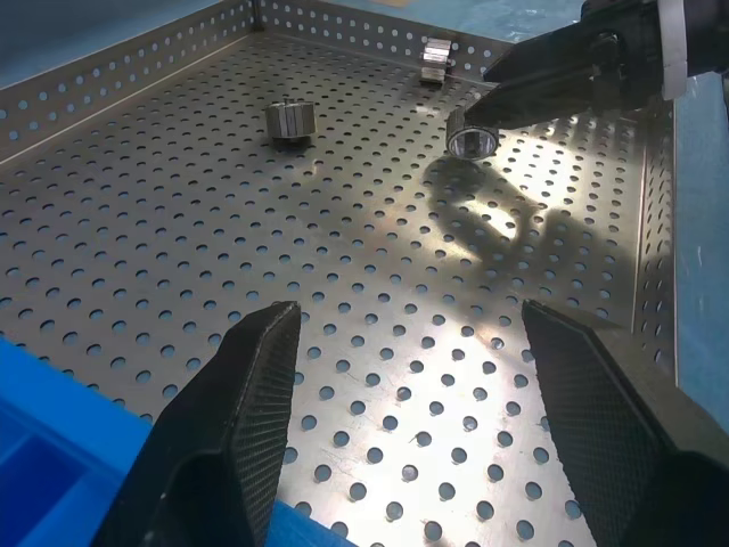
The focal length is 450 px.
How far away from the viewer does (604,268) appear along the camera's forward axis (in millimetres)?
253

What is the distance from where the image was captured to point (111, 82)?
344 millimetres

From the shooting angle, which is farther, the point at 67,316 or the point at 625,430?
the point at 67,316

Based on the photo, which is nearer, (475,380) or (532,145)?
(475,380)

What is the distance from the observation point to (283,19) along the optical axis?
45.2 centimetres

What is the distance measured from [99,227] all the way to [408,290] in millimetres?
180

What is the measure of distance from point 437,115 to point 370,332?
0.226 meters

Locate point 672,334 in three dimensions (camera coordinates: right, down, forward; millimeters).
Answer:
(130, 25, 187)

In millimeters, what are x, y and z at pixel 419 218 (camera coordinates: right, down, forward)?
(34, -36, 275)

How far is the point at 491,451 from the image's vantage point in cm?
17.9

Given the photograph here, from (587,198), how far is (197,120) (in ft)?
0.950

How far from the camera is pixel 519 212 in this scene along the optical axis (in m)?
0.284

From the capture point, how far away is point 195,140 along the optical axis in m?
0.322

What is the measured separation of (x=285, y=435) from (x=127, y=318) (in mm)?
157

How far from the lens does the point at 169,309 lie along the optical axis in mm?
218

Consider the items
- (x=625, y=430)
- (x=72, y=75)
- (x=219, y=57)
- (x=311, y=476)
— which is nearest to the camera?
(x=625, y=430)

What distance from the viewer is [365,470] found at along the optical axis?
0.562 ft

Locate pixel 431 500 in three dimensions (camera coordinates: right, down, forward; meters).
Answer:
(0.025, 0.084, 0.165)

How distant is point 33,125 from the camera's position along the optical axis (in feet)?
0.997

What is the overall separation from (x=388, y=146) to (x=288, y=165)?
0.250 feet

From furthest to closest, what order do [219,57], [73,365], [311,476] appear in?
[219,57]
[73,365]
[311,476]

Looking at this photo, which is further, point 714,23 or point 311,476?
point 714,23

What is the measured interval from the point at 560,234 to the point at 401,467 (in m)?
0.176
